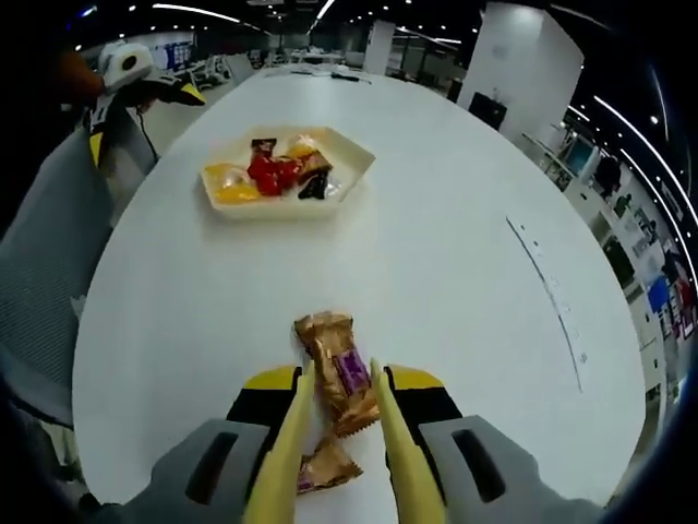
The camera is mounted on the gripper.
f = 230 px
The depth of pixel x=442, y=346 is 0.169 meters.
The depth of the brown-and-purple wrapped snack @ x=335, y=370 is 0.133 meters.
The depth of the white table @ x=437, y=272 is 0.214 meters.
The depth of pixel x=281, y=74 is 0.844 meters.
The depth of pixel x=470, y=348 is 0.170 meters.
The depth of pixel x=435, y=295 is 0.198 meters.
